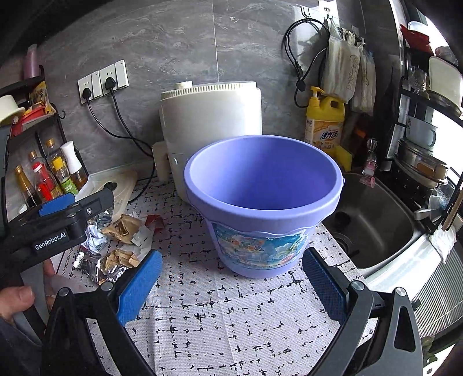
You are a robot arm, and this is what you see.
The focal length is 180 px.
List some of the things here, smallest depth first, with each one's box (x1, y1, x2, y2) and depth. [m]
1. crumpled foil wrapper: [106, 265, 129, 283], 0.226 m
2. crumpled foil wrapper: [73, 246, 106, 284], 0.252 m
3. white air fryer: [153, 81, 262, 202], 0.269 m
4. crumpled brown paper: [101, 214, 143, 244], 0.304 m
5. purple plastic bucket: [184, 135, 343, 278], 0.333 m
6. yellow detergent bottle: [304, 86, 345, 157], 0.452 m
7. yellow sponge: [334, 145, 353, 172], 0.496 m

